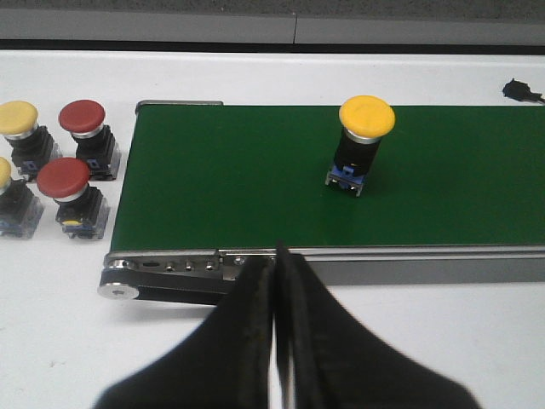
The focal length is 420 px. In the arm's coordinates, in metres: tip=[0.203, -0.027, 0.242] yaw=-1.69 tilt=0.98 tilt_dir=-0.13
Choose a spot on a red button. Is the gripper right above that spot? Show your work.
Red button: pixel (82, 115)
Spot straight below the gripper: below the picture
Gap right in the picture ~ -0.161 m
Gap up in the picture ~ 0.222 m
Picture right, in the arm's axes = (cos(yaw), sin(yaw)) = (cos(-1.69), sin(-1.69)) = (-0.119, -0.993)
Picture up, in the arm's axes = (-sin(yaw), cos(yaw)) = (0.993, -0.119)
Move = gap right * picture right + gap up * picture up = -0.161 * (-0.119, -0.993) + 0.222 * (0.993, -0.119) = (0.240, 0.133) m
Target = tip + move = (0.203, -0.027) + (0.240, 0.133) = (0.443, 0.106) m
Distance to move = sqrt(0.240**2 + 0.133**2) = 0.274 m
Lined up (within 0.02 m)? 0.274 >= 0.02, so no
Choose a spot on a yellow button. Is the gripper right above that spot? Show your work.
Yellow button: pixel (366, 115)
Spot straight below the gripper: below the picture
Gap right in the picture ~ 0.068 m
Gap up in the picture ~ 0.167 m
Picture right, in the arm's axes = (cos(yaw), sin(yaw)) = (cos(-1.69), sin(-1.69)) = (-0.119, -0.993)
Picture up, in the arm's axes = (-sin(yaw), cos(yaw)) = (0.993, -0.119)
Move = gap right * picture right + gap up * picture up = 0.068 * (-0.119, -0.993) + 0.167 * (0.993, -0.119) = (0.158, -0.087) m
Target = tip + move = (0.203, -0.027) + (0.158, -0.087) = (0.361, -0.114) m
Distance to move = sqrt(0.158**2 + (-0.087)**2) = 0.180 m
Lined up (within 0.02 m)? 0.180 >= 0.02, so no
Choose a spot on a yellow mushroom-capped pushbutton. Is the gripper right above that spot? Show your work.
Yellow mushroom-capped pushbutton: pixel (4, 165)
Spot straight below the gripper: below the picture
Gap right in the picture ~ -0.206 m
Gap up in the picture ~ 0.165 m
Picture right, in the arm's axes = (cos(yaw), sin(yaw)) = (cos(-1.69), sin(-1.69)) = (-0.119, -0.993)
Picture up, in the arm's axes = (-sin(yaw), cos(yaw)) = (0.993, -0.119)
Move = gap right * picture right + gap up * picture up = -0.206 * (-0.119, -0.993) + 0.165 * (0.993, -0.119) = (0.188, 0.185) m
Target = tip + move = (0.203, -0.027) + (0.188, 0.185) = (0.391, 0.158) m
Distance to move = sqrt(0.188**2 + 0.185**2) = 0.264 m
Lined up (within 0.02 m)? 0.264 >= 0.02, so no
